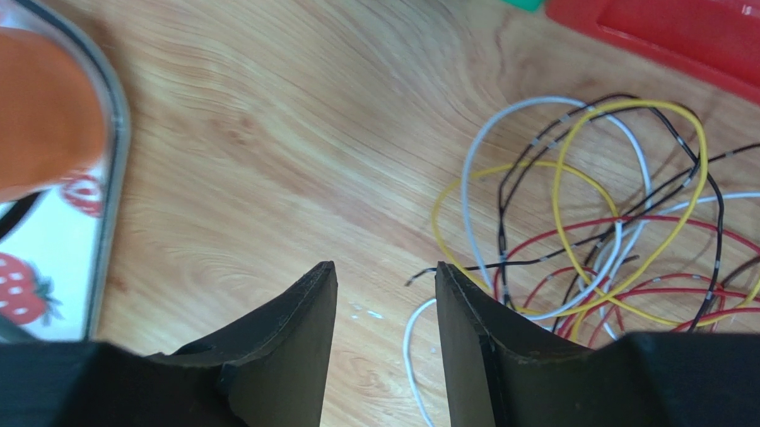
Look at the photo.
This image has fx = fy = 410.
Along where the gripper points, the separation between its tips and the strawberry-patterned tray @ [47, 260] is 9 centimeters.
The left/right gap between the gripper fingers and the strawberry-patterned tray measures 26 centimeters to the left.
